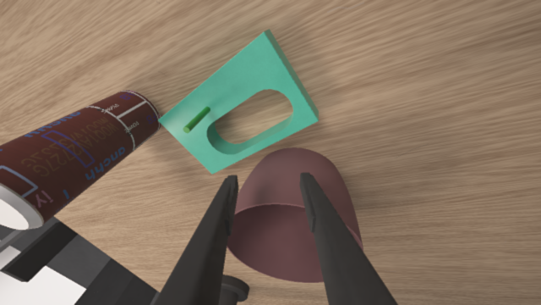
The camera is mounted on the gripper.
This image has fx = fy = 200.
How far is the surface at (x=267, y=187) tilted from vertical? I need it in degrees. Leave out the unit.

1

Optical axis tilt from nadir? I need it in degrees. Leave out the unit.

37

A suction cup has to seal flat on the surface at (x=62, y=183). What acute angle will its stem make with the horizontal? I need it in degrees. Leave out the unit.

0

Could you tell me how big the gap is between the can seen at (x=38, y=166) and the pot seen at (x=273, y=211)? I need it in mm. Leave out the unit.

108

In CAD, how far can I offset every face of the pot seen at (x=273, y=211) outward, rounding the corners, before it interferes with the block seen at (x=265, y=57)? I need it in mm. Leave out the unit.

13

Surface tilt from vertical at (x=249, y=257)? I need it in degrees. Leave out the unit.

0

